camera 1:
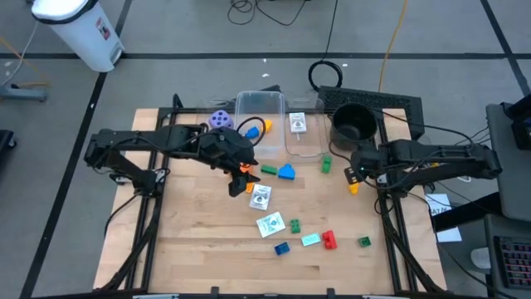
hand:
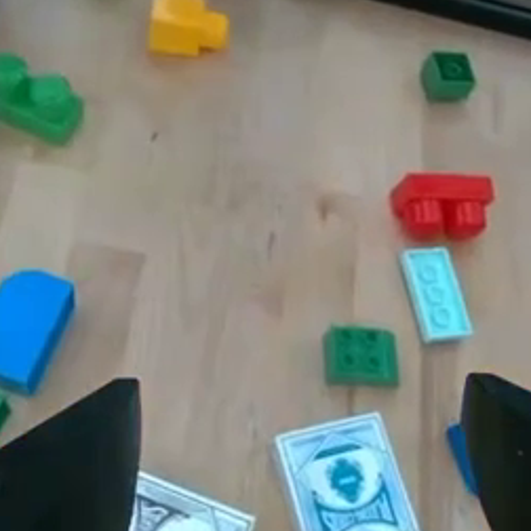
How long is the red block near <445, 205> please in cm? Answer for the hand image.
6.8 centimeters
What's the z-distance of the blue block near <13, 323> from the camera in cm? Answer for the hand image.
37.2 centimeters
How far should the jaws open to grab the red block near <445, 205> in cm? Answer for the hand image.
4.7 centimeters
